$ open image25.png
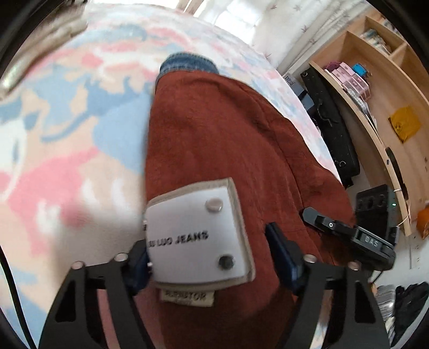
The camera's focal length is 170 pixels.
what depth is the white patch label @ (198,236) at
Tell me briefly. 7.6 cm.
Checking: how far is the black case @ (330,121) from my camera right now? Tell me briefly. Estimated at 72.1 cm.
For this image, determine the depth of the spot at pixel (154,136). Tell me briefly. 13.3 cm or so.
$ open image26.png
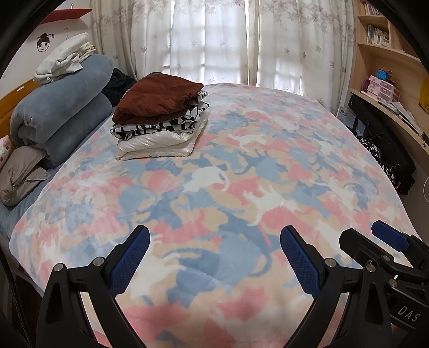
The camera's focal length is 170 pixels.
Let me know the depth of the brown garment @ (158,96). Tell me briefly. 43.8 cm from the camera.
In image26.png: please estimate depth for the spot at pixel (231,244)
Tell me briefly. Close to 30.3 cm.
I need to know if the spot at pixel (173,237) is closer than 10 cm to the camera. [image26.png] No.
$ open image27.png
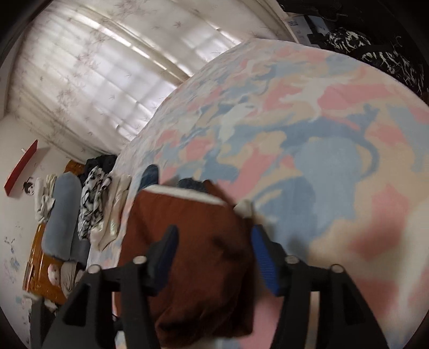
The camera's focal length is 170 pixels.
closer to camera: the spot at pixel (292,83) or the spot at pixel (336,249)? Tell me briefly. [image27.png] Closer: the spot at pixel (336,249)
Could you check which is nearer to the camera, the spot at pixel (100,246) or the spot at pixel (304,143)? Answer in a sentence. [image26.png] The closer one is the spot at pixel (100,246).
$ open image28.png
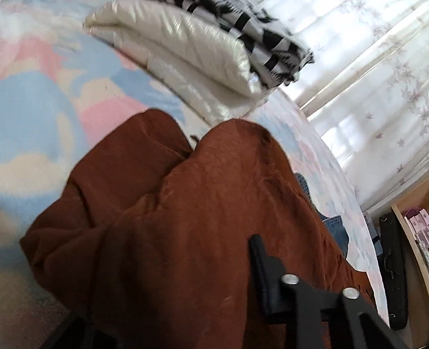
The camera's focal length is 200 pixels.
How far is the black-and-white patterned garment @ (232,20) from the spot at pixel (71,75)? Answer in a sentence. It comes to 17.4 cm.
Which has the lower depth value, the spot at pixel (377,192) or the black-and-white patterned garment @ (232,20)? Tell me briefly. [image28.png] Looks like the black-and-white patterned garment @ (232,20).
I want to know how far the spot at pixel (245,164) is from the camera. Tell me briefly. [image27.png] About 26.4 cm from the camera.
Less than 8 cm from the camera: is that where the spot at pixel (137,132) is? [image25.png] No.
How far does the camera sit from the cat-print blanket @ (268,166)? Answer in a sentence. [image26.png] It's roughly 48.6 cm from the lens.
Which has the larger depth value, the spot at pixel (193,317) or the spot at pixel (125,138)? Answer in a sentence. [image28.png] The farther one is the spot at pixel (125,138).
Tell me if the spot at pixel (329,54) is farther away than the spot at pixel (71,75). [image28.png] Yes.
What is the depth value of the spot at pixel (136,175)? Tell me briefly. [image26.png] 45.5 cm or so.
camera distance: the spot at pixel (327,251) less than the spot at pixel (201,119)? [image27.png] Yes.
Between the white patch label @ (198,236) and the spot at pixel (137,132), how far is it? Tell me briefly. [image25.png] 13.5 cm
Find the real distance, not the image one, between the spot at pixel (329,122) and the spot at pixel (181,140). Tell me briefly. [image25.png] Just about 95.9 cm.
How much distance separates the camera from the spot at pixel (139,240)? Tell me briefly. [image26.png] Estimated at 9.0 cm.
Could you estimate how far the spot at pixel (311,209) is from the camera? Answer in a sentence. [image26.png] It's 36.5 cm away.
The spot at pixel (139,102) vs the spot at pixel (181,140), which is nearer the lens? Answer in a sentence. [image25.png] The closer one is the spot at pixel (181,140).
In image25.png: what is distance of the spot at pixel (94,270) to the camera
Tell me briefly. Roughly 6.0 cm from the viewpoint.
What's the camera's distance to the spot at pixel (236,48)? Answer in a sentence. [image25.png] Its depth is about 52.7 cm.
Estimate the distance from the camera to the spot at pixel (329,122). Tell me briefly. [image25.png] 72.4 cm, roughly.
